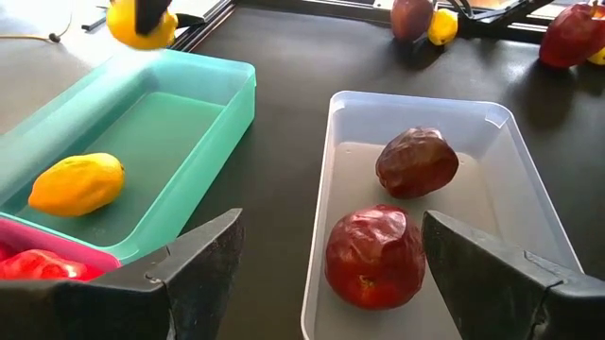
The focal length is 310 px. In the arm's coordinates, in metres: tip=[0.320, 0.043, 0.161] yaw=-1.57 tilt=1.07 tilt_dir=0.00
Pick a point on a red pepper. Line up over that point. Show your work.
Red pepper: at (34, 263)
Going straight down, the gripper lands: below the image
Error right in the image: about -0.186 m
Error up in the image: about 0.029 m
Image right, in the arm's axes = (cos(yaw), sin(yaw)) = (cos(-1.57), sin(-1.57)) = (0.001, -1.000)
Image up, in the arm's axes = (-sin(yaw), cos(yaw)) = (1.000, 0.001)
Move = error right * image right + error up * image up = -0.186 * (0.001, -1.000) + 0.029 * (1.000, 0.001) = (0.029, 0.186) m
New position = tip + move = (0.320, 0.043) + (0.029, 0.186) = (0.349, 0.229) m
Length of the move = sqrt(0.029^2 + 0.186^2) = 0.188 m
Already lined up (within 0.02 m)? 0.188 >= 0.02, so no
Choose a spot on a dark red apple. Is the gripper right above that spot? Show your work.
Dark red apple: at (374, 251)
Going straight down, the gripper lands: below the image
Error right in the image: about 0.034 m
Error up in the image: about 0.034 m
Image right, in the arm's axes = (cos(yaw), sin(yaw)) = (cos(-1.57), sin(-1.57)) = (0.001, -1.000)
Image up, in the arm's axes = (-sin(yaw), cos(yaw)) = (1.000, 0.001)
Move = error right * image right + error up * image up = 0.034 * (0.001, -1.000) + 0.034 * (1.000, 0.001) = (0.034, -0.034) m
New position = tip + move = (0.320, 0.043) + (0.034, -0.034) = (0.354, 0.009) m
Length of the move = sqrt(0.034^2 + (-0.034)^2) = 0.048 m
Lined up (within 0.02 m)? 0.048 >= 0.02, so no
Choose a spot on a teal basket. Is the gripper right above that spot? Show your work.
Teal basket: at (158, 110)
Going straight down, the gripper lands: below the image
Error right in the image: about -0.205 m
Error up in the image: about 0.274 m
Image right, in the arm's axes = (cos(yaw), sin(yaw)) = (cos(-1.57), sin(-1.57)) = (0.001, -1.000)
Image up, in the arm's axes = (-sin(yaw), cos(yaw)) = (1.000, 0.001)
Move = error right * image right + error up * image up = -0.205 * (0.001, -1.000) + 0.274 * (1.000, 0.001) = (0.274, 0.205) m
New position = tip + move = (0.320, 0.043) + (0.274, 0.205) = (0.594, 0.248) m
Length of the move = sqrt(0.274^2 + 0.205^2) = 0.342 m
Lined up (within 0.02 m)? 0.342 >= 0.02, so no
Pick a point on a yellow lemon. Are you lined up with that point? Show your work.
Yellow lemon: at (78, 185)
Going straight down, the gripper lands: below the image
Error right in the image: about -0.213 m
Error up in the image: about 0.115 m
Image right, in the arm's axes = (cos(yaw), sin(yaw)) = (cos(-1.57), sin(-1.57)) = (0.001, -1.000)
Image up, in the arm's axes = (-sin(yaw), cos(yaw)) = (1.000, 0.001)
Move = error right * image right + error up * image up = -0.213 * (0.001, -1.000) + 0.115 * (1.000, 0.001) = (0.115, 0.213) m
New position = tip + move = (0.320, 0.043) + (0.115, 0.213) = (0.435, 0.256) m
Length of the move = sqrt(0.115^2 + 0.213^2) = 0.242 m
Lined up (within 0.02 m)? 0.242 >= 0.02, so no
